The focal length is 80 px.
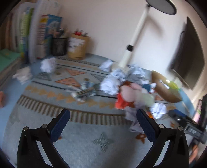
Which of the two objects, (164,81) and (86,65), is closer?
(86,65)

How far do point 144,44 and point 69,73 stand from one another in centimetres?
46.2

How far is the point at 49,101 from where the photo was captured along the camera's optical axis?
0.150 meters

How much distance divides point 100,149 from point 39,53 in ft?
1.328

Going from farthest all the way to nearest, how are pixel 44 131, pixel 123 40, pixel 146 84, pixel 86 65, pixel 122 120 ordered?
pixel 123 40
pixel 86 65
pixel 146 84
pixel 122 120
pixel 44 131

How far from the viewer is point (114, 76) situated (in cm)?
27.0

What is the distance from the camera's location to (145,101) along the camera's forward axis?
0.190m

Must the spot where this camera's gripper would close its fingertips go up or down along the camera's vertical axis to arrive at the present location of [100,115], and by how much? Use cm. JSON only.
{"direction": "down", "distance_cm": 3.1}

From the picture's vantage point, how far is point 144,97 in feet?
0.646

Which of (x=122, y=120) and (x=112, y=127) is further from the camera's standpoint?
(x=122, y=120)

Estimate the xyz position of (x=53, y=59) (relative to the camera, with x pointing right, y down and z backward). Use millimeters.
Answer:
(-159, -89, -214)

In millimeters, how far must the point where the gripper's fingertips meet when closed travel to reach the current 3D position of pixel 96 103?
66

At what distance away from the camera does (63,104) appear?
0.526ft

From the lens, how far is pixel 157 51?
16.61 inches

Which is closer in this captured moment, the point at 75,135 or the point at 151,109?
the point at 75,135

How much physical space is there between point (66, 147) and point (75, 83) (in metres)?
0.174

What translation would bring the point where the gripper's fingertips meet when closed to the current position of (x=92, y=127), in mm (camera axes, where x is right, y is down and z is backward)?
(-20, 47, -11)

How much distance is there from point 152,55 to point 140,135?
0.513 meters

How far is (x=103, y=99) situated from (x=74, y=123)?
102mm

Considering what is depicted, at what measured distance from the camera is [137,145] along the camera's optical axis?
128 millimetres

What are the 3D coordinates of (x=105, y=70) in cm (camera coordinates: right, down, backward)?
(1.4, -6.6, -33.4)

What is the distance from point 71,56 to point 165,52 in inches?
25.05

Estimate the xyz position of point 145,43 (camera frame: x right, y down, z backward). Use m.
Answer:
(0.270, -0.271, -0.395)

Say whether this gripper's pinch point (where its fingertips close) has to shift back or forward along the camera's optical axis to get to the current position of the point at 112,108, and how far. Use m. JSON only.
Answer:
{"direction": "forward", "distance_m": 0.066}

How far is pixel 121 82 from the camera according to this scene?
25.4cm

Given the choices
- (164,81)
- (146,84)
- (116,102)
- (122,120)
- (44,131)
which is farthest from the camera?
(164,81)

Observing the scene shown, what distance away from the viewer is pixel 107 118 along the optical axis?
6.67 inches
